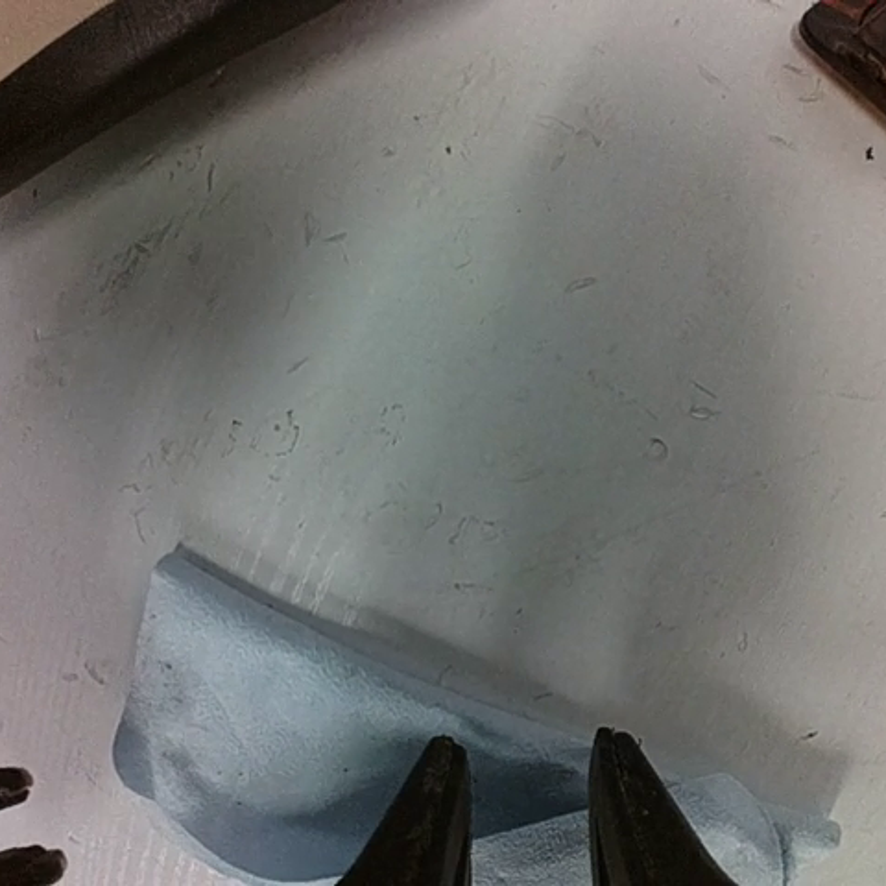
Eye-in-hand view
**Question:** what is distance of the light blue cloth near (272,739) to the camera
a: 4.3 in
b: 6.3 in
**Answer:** a

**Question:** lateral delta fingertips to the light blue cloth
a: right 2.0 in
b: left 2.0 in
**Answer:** b

